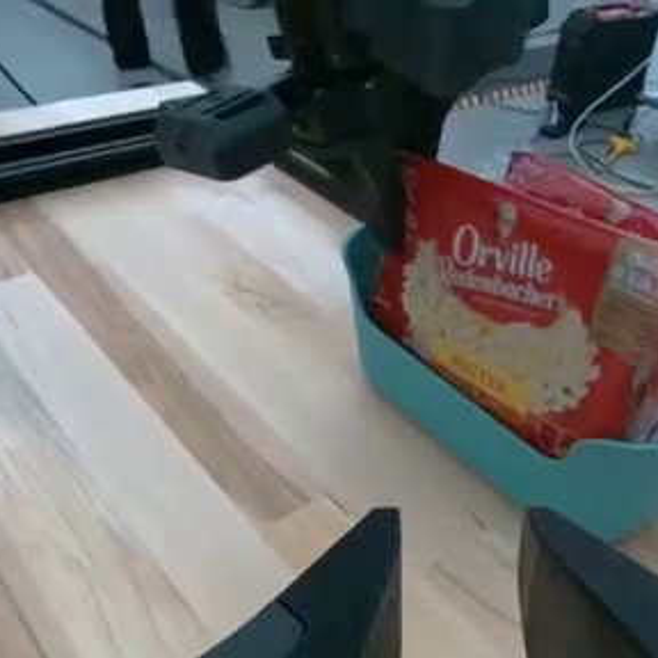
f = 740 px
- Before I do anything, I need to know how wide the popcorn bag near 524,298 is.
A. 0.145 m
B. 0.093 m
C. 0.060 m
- B
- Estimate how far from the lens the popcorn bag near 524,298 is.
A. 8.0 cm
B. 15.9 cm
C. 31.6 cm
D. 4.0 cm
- C
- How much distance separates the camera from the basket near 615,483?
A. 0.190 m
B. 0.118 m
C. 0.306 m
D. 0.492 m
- C
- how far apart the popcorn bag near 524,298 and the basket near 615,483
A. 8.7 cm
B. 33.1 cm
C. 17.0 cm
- A
